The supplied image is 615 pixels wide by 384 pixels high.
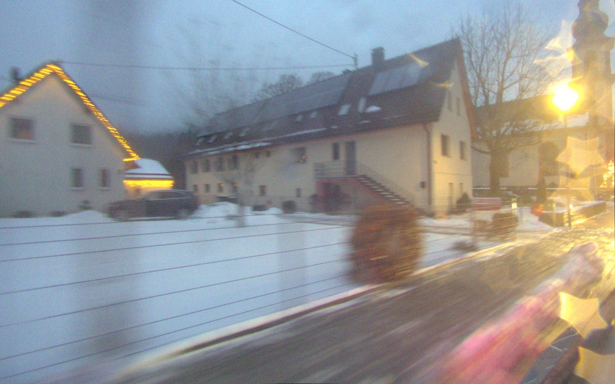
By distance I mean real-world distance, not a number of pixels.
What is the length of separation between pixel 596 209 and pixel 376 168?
10.6m

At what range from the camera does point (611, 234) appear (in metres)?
9.95

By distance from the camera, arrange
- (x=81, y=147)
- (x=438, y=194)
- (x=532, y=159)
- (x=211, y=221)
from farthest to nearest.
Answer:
(x=532, y=159) → (x=81, y=147) → (x=438, y=194) → (x=211, y=221)

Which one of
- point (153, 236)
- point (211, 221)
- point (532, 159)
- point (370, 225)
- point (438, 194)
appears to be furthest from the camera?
point (532, 159)

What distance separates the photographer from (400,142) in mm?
17706

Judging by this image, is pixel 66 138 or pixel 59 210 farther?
pixel 66 138

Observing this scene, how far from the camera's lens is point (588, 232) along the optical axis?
1011cm

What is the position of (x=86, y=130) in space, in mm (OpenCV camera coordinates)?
(-13805, -3543, 20248)

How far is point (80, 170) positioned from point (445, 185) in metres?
21.9

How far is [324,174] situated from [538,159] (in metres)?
37.5

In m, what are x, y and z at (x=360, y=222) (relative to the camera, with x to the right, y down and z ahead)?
(0.83, 0.48, 4.63)

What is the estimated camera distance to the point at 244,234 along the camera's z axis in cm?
871

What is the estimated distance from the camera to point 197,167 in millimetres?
31667

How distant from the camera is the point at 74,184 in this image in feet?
64.8

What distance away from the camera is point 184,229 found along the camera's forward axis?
31.8 ft

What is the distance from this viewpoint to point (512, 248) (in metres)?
7.34

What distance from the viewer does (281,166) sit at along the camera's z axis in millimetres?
23946

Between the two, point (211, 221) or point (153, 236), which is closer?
point (153, 236)

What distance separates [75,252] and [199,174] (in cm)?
2622

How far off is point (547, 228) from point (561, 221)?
161 centimetres

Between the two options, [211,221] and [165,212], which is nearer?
[211,221]

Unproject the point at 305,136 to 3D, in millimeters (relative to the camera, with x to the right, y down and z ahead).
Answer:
(161, -3381, 21571)

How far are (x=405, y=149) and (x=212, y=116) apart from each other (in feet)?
37.3
